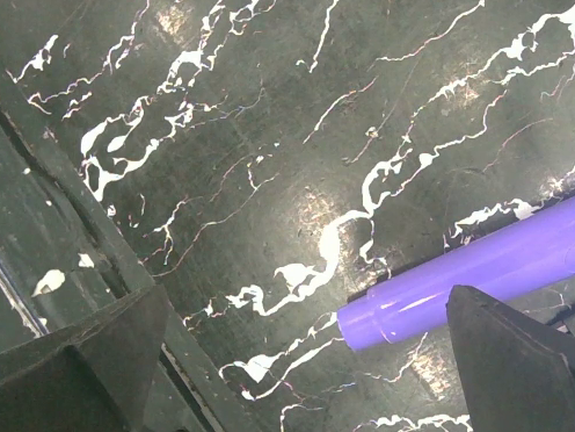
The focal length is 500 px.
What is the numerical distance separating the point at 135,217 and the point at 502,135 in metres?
0.221

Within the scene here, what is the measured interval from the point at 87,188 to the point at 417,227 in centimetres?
21.4

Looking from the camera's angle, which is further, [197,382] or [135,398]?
[197,382]

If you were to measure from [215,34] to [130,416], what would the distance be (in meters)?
0.234

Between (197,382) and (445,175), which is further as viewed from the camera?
(197,382)

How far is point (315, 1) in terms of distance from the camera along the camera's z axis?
0.277m

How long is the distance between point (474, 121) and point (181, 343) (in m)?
0.218

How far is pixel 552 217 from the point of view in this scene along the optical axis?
0.223 metres

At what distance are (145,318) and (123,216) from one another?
20.5cm

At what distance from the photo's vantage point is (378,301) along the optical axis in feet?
0.826

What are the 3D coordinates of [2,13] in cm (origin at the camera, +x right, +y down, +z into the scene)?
(-18.8, -13.3, 34.3)

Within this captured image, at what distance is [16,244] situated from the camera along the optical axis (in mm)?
354

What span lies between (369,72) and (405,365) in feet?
0.529

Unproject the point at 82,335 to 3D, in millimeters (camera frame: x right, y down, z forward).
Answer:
(-41, 24, 102)

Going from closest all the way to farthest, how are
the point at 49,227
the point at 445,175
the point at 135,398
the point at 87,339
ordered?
the point at 87,339
the point at 135,398
the point at 445,175
the point at 49,227

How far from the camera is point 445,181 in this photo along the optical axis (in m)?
0.262

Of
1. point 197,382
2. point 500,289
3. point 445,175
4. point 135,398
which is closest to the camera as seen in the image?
point 135,398

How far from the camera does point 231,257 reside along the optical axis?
303 millimetres

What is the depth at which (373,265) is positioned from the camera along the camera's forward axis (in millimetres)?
276

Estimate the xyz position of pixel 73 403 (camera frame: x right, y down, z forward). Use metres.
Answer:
(-0.039, 0.034, 0.093)

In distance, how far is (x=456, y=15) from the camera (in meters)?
0.255

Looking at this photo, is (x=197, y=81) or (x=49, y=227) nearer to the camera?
(x=197, y=81)

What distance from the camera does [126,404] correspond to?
4.62 inches
